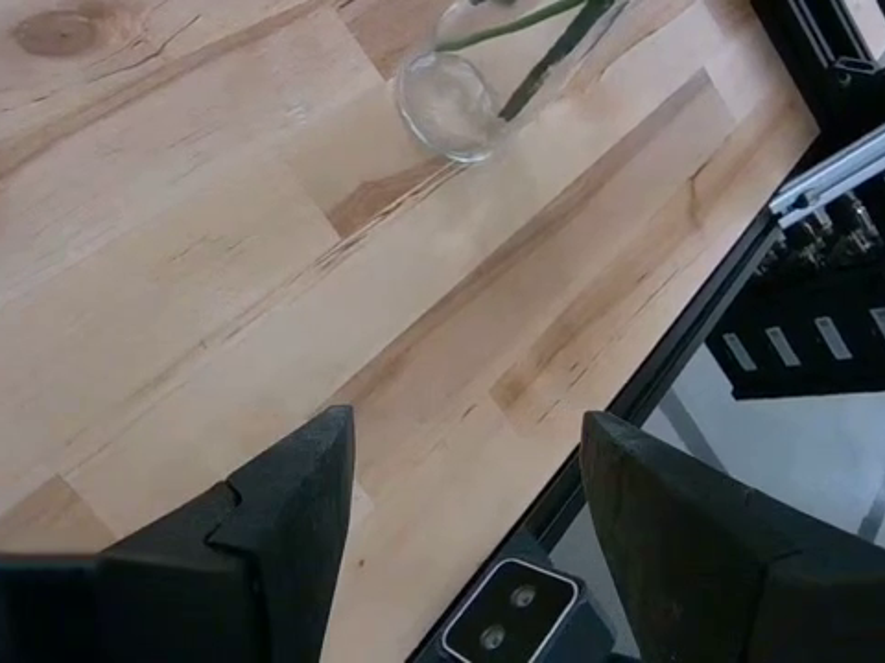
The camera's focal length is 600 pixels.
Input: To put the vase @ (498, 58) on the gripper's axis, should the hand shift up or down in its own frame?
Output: Shift up.
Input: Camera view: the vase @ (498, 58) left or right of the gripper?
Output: Right for the vase @ (498, 58).
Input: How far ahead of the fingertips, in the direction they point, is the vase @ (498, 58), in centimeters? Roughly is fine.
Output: 18cm forward.
